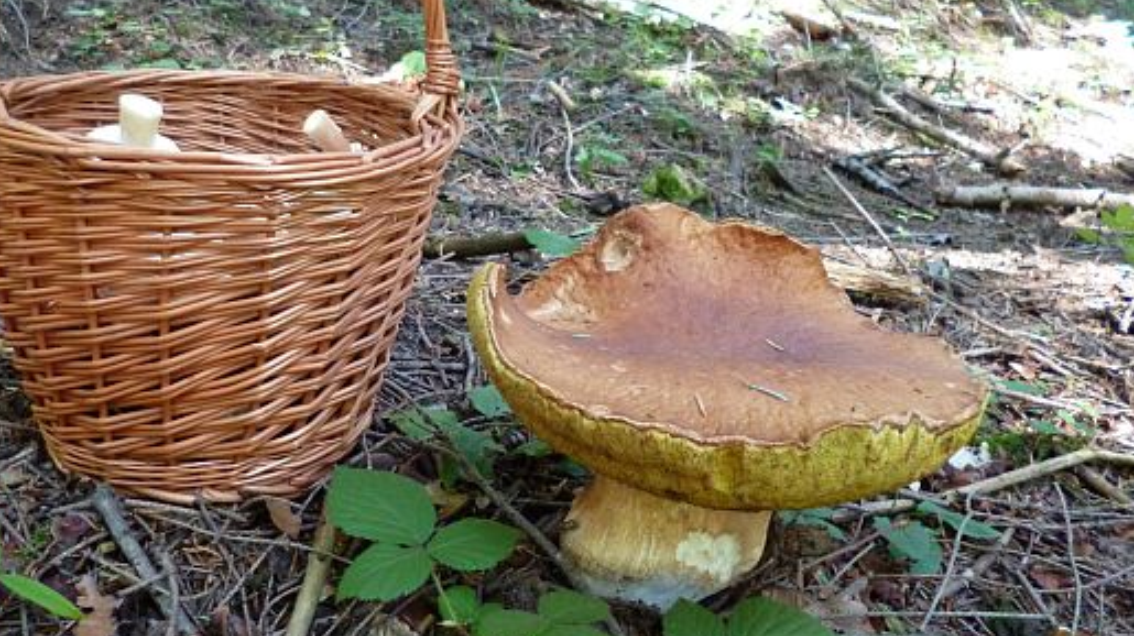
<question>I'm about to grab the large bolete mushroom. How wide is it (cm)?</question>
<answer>Approx. 25.6 cm.</answer>
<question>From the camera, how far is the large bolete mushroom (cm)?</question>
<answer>Approx. 59.4 cm.</answer>
